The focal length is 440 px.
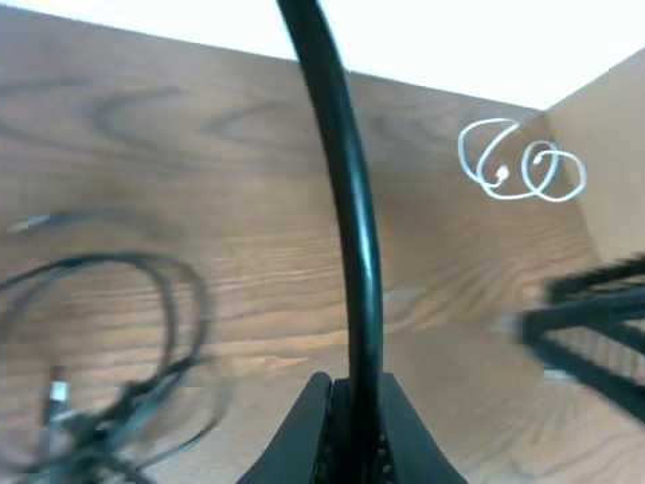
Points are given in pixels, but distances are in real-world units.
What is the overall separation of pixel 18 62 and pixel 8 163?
0.307 ft

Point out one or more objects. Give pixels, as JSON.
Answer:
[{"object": "small white cable", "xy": [504, 174]}]

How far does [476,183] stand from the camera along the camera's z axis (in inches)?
25.74

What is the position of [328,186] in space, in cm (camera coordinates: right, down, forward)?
(0.8, -6.4, 50.5)

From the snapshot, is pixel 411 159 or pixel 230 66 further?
pixel 411 159

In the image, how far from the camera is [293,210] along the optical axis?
1.548ft

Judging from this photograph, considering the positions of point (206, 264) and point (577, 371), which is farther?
point (206, 264)

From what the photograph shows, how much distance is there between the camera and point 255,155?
47.0 centimetres

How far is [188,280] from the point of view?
1.289 ft

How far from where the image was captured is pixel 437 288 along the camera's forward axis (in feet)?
1.777

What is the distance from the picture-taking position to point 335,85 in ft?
0.198

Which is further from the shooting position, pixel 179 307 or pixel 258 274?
pixel 258 274

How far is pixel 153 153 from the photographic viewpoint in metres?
0.414

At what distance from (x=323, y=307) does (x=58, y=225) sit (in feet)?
0.796

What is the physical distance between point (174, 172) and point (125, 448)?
0.234 m

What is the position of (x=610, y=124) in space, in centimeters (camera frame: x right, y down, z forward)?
(51.7, -21.1, 74.2)

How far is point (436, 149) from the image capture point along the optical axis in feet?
2.067

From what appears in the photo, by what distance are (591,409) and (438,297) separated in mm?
327
